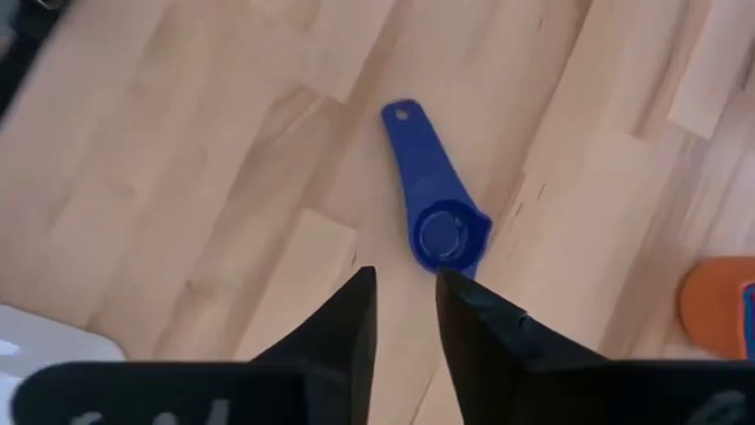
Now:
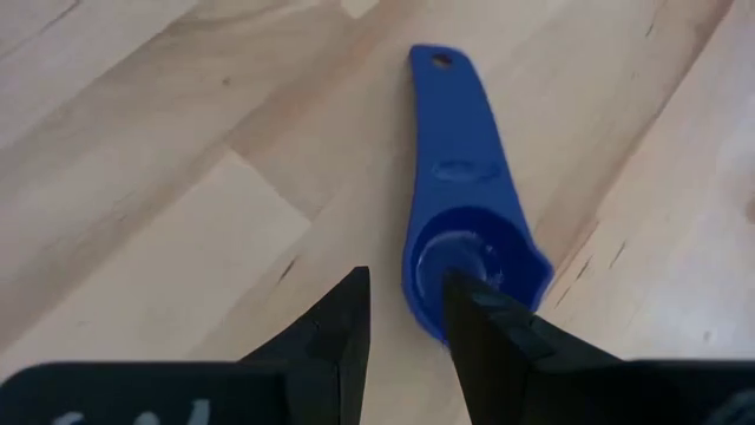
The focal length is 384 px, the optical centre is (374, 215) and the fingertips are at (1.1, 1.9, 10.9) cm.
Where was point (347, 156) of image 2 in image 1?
[364, 190]
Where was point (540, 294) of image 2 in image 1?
[487, 238]
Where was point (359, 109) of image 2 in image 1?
[362, 161]
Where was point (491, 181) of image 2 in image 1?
[446, 183]
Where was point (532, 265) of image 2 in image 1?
[481, 222]
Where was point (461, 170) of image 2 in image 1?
[428, 183]
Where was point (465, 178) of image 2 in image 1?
[431, 187]
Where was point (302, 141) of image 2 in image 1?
[339, 190]
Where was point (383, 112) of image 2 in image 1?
[376, 158]
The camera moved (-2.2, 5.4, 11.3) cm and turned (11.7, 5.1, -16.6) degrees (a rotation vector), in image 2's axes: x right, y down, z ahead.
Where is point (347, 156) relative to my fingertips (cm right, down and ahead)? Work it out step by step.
Same point in image 1: (364, 190)
Lens distortion: small
Without the rotation = (364, 190) rotated by (-11.7, -5.1, 16.6) degrees = (326, 261)
Shift in y = 261 - 156 = 105 px
Pixels from centre = 261 - 215 = 46 px
Depth = (focal length * move down - pixels from centre * move ahead) / shift = (384 * 5.4 - 46 * 11.3) / 105 = (2073.6 - 519.8) / 105 = 1553.8 / 105 = 14.8 cm
Right of the camera = (x - centre x) * depth / focal length = (347 - 374) * 14.8 / 384 = -1.0 cm
Down from the camera = (y - centre y) * depth / focal length = (156 - 215) * 14.8 / 384 = -2.3 cm
Offset = (right, down, depth) - fingertips = (-1.0, -2.3, 14.8) - (1.1, 1.9, 10.9) = (-2.1, -4.2, 3.9) cm
Is that point where the fingertips would close? no
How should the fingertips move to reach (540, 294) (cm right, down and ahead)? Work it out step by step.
Same point in image 1: (487, 238)
Lens distortion: small
Without the rotation = (487, 238) rotated by (-11.7, -5.1, 16.6) degrees = (432, 344)
Shift in x = 432 - 540 = -108 px
Pixels from centre = 432 - 374 = 58 px
Depth = (focal length * move right - pixels from centre * move ahead) / shift = (384 * (-2.2) - 58 * 11.3) / (-108) = (-844.8 - 655.4) / (-108) = -1500.2 / (-108) = 13.9 cm
Right of the camera = (x - centre x) * depth / focal length = (540 - 374) * 13.9 / 384 = 6.0 cm
Down from the camera = (y - centre y) * depth / focal length = (294 - 215) * 13.9 / 384 = 2.9 cm
Offset = (right, down, depth) - fingertips = (6.0, 2.9, 13.9) - (1.1, 1.9, 10.9) = (4.9, 1.0, 3.0) cm
Is that point where the fingertips would close? no
